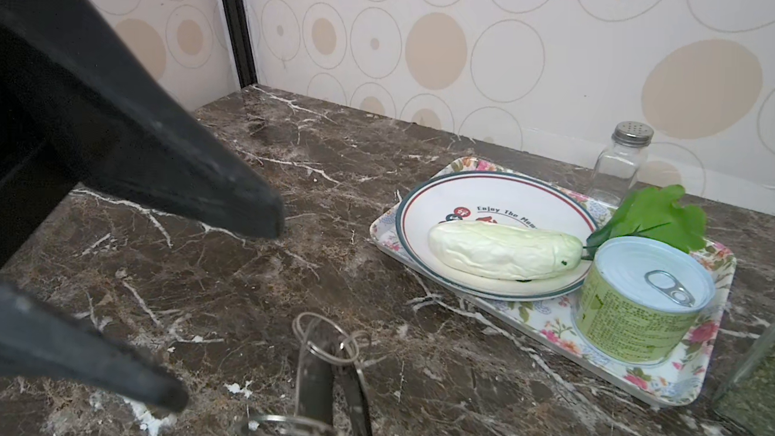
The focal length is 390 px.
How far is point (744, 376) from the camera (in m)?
0.256
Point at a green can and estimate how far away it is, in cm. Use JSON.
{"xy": [640, 307], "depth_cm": 27.5}
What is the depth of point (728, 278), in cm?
34.7
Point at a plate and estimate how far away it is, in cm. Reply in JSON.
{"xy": [500, 196], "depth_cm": 46.0}
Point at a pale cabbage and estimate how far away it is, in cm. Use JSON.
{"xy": [500, 251], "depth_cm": 34.4}
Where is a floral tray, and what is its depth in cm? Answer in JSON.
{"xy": [550, 334], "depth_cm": 33.1}
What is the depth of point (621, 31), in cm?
47.0
